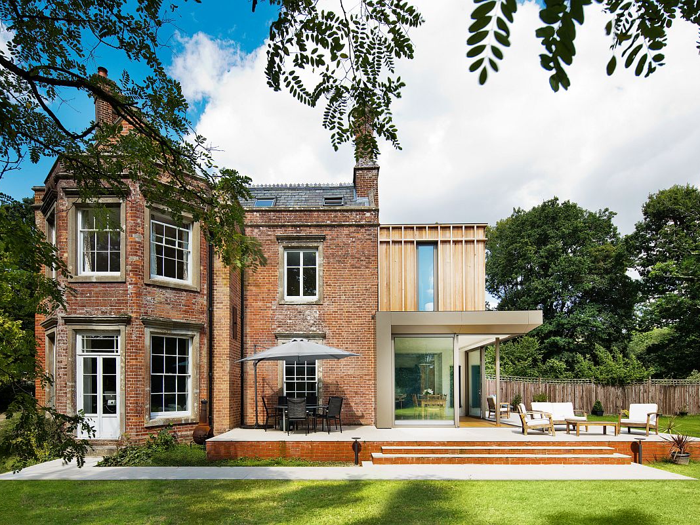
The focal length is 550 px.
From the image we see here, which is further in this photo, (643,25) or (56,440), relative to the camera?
(56,440)

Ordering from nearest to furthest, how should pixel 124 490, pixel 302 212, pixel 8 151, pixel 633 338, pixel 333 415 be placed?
1. pixel 8 151
2. pixel 124 490
3. pixel 333 415
4. pixel 302 212
5. pixel 633 338

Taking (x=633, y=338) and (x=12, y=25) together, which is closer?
(x=12, y=25)

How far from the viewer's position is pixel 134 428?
1281cm

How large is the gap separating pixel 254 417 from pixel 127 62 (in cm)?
1232

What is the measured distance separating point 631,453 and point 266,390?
9728 millimetres

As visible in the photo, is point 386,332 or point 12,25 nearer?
point 12,25

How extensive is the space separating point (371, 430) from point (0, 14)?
12.2 metres

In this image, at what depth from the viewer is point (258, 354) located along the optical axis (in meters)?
13.8

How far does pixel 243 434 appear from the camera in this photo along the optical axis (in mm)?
13782

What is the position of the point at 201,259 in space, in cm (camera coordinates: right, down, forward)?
(-399, -8, 1483)

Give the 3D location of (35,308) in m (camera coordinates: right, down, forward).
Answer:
(-3.58, 0.53, 6.30)

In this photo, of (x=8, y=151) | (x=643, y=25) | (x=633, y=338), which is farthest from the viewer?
(x=633, y=338)

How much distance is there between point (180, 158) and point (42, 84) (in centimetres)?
150

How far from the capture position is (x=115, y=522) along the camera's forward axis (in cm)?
748

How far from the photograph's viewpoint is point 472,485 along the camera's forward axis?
31.8 feet

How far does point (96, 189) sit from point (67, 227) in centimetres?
838

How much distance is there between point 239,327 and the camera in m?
16.4

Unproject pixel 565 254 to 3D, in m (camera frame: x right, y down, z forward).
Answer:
(13.82, -0.52, 35.16)

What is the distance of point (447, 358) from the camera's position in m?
15.8

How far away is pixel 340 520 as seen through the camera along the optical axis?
297 inches

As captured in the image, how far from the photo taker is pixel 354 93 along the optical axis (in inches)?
198

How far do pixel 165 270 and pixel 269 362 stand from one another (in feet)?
14.0
